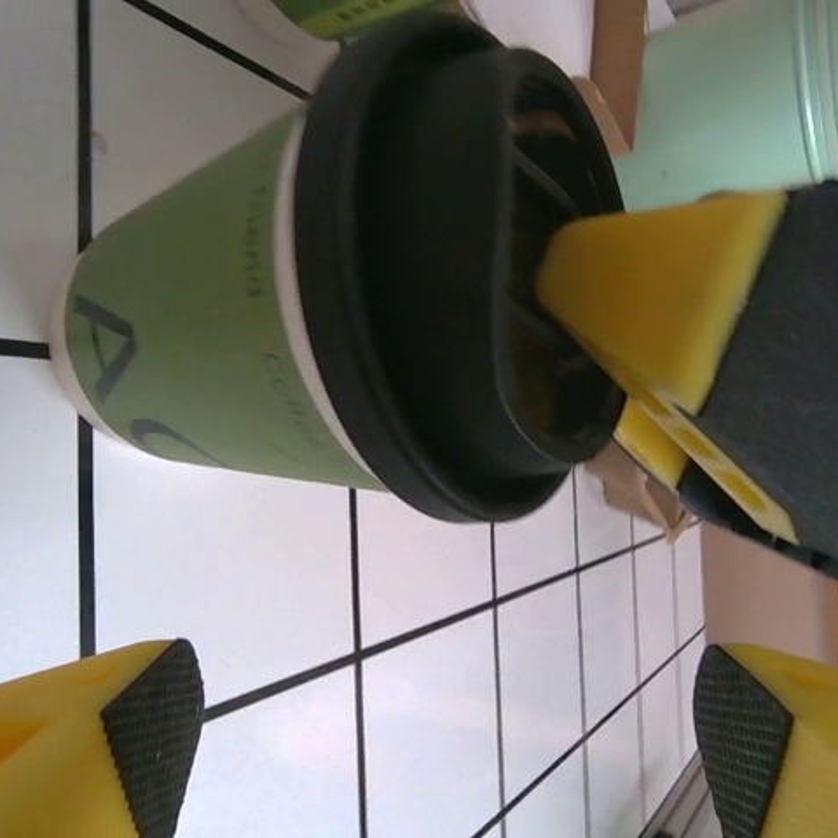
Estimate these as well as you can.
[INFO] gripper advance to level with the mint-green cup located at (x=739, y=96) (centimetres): 32.2
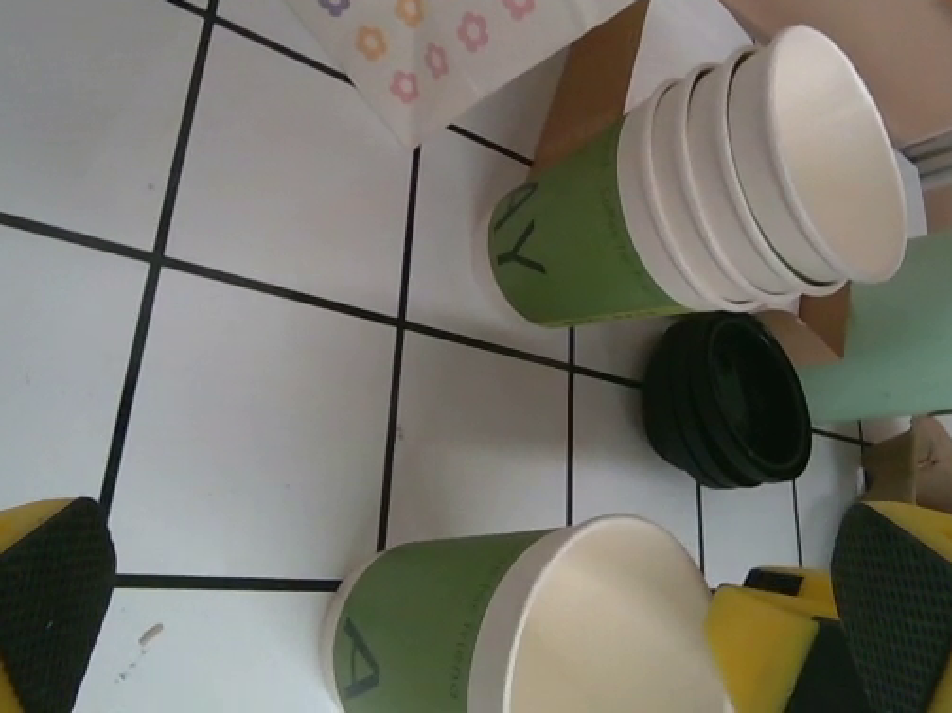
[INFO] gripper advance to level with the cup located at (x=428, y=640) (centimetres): 7.1
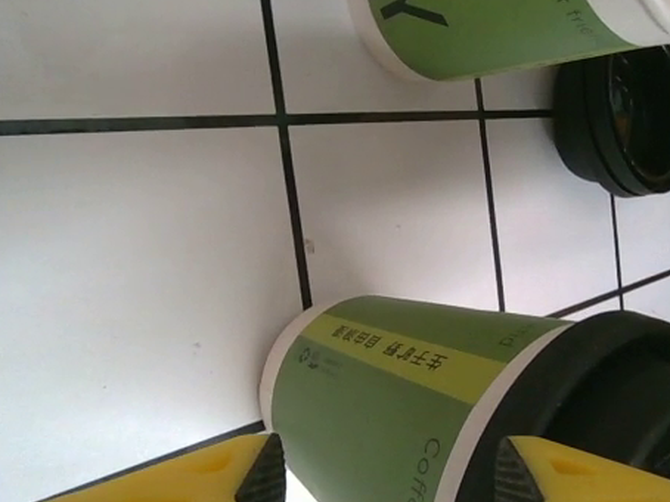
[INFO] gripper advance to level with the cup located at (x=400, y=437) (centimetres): 2.3
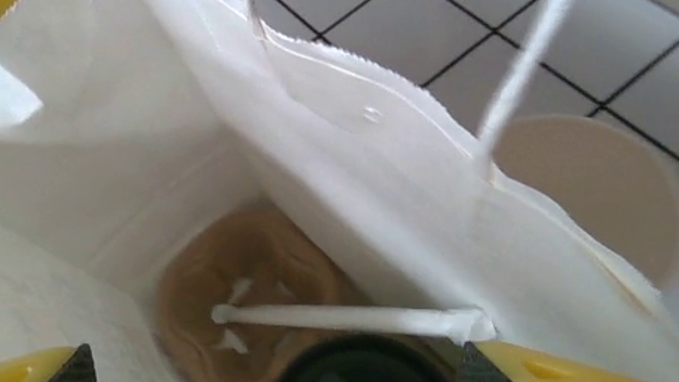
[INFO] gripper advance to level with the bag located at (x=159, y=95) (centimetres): 17.4
